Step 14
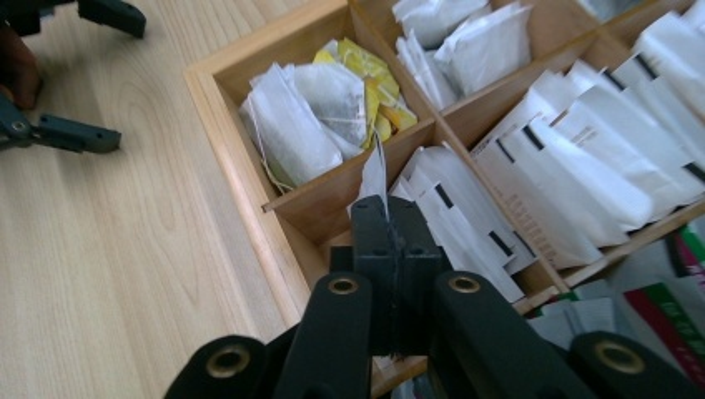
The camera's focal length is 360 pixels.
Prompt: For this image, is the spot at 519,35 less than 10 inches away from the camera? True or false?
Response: True

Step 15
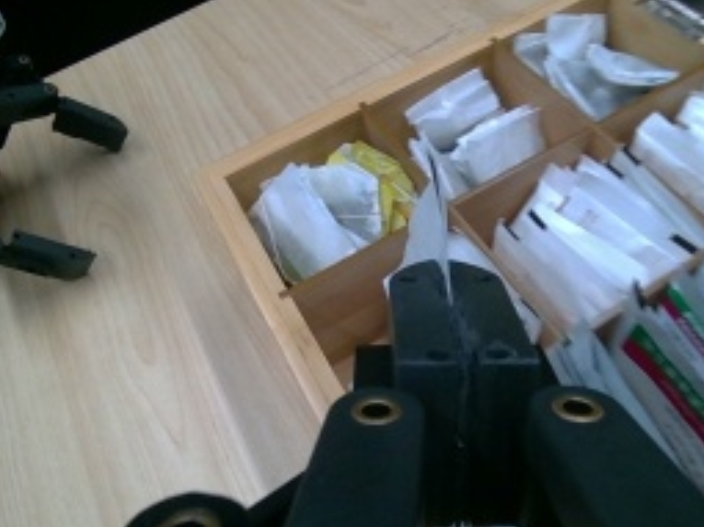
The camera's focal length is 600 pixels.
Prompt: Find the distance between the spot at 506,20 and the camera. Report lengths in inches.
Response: 11.0 inches

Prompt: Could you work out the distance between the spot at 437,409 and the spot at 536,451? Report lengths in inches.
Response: 0.6 inches

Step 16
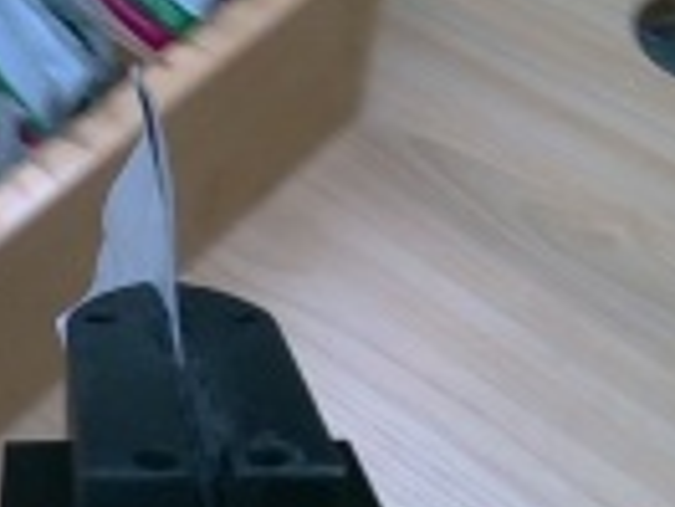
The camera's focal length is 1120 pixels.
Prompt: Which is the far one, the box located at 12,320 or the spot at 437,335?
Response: The spot at 437,335

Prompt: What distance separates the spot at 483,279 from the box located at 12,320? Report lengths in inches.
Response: 5.5 inches

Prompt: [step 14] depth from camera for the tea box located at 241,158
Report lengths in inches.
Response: 5.4 inches

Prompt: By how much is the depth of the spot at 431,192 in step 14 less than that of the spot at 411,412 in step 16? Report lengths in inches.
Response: 6.6 inches

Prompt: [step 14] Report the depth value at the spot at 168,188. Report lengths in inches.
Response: 8.9 inches

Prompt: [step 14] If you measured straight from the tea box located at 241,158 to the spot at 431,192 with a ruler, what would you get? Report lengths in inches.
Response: 2.9 inches

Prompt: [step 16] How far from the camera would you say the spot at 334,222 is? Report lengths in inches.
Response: 13.2 inches

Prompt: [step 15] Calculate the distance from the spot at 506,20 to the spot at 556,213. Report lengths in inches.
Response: 4.5 inches

